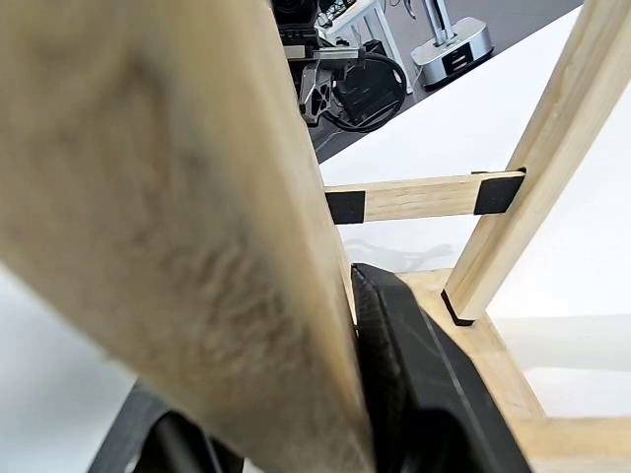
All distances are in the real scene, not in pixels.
Q1. How far is it from point [225, 104] over to point [275, 280]? Tell me briefly.
A1. Best guess: 3.3 centimetres.

Q2. Tell me how much more distant point [486, 207] is than point [225, 104]. Tell me briefly.
A2. The gap is 15.4 centimetres.

Q3. What distance is there between point [501, 350] and point [395, 307]? Tell me briefly.
A3. Close to 21.2 centimetres.

Q4. Is point [395, 307] set back farther from the camera than point [102, 185]?
A4. Yes

Q5. Depth reading at point [421, 122]? Tell me briefly.
A5. Roughly 54.1 centimetres.

Q6. Pick the farther one: point [275, 280] or point [501, 350]. Tell me briefly.
A6. I think point [501, 350].

